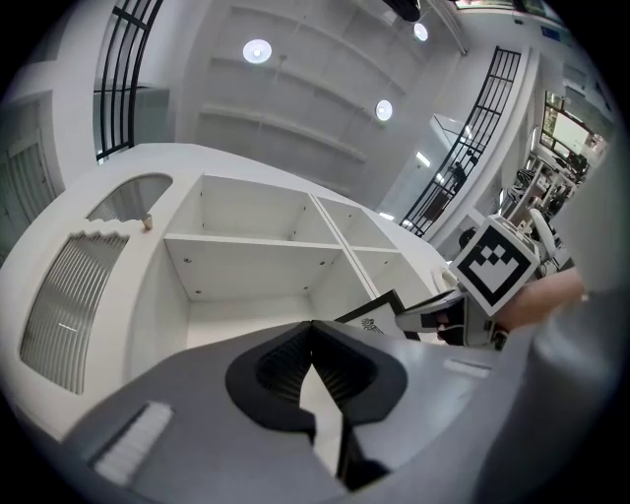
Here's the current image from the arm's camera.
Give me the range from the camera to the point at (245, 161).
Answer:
145.3 cm
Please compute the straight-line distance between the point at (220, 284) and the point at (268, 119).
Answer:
411.8 cm
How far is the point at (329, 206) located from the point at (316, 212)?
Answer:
15.7 cm
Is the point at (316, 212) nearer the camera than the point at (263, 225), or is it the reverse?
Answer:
The point at (316, 212)
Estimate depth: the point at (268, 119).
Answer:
276.6 cm
